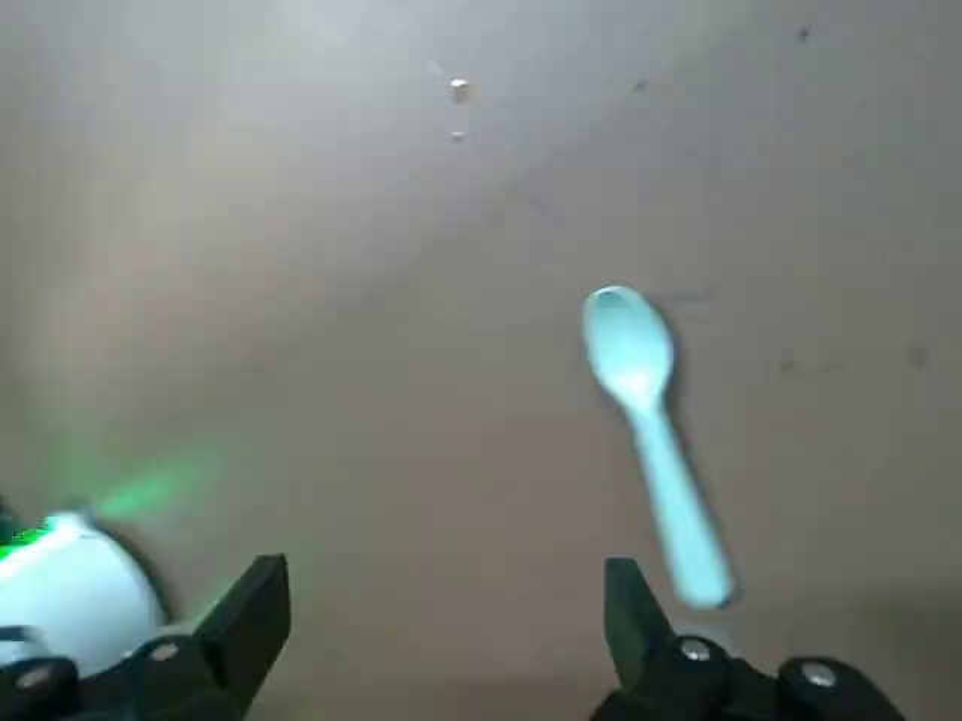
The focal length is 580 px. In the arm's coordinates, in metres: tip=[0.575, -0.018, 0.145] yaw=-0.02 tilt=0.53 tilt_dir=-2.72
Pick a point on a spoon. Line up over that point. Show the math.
Spoon: at (653, 434)
Spot straight below the gripper: (606, 391)
Gap right in the picture: about 0.024 m
Gap up in the picture: about -0.015 m
Picture right, in the arm's axes = (cos(yaw), sin(yaw)) = (cos(-0.02), sin(-0.02)) = (1.000, -0.020)
Picture up, in the arm's axes = (-sin(yaw), cos(yaw)) = (0.020, 1.000)
Move = gap right * picture right + gap up * picture up = 0.024 * (1.000, -0.020) + (-0.015) * (0.020, 1.000) = (0.024, -0.015) m
New position = tip + move = (0.575, -0.018) + (0.024, -0.015) = (0.599, -0.033) m
Length of the move = sqrt(0.024^2 + (-0.015)^2) = 0.028 m
Lined up already (within 0.02 m)? 0.028 >= 0.02, so no
